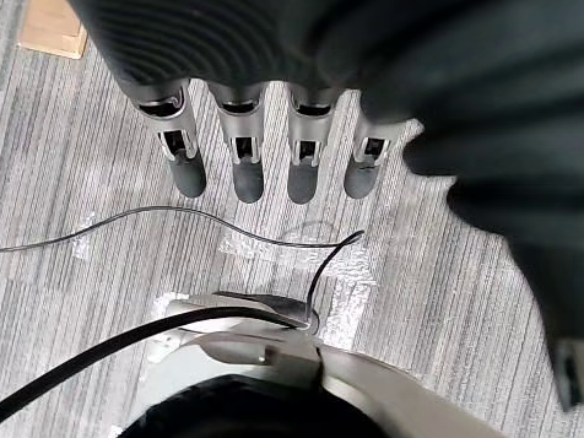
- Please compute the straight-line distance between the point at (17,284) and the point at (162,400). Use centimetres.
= 69.8
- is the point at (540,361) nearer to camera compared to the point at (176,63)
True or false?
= false
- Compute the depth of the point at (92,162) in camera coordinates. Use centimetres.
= 65.1
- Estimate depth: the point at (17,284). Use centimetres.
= 63.9
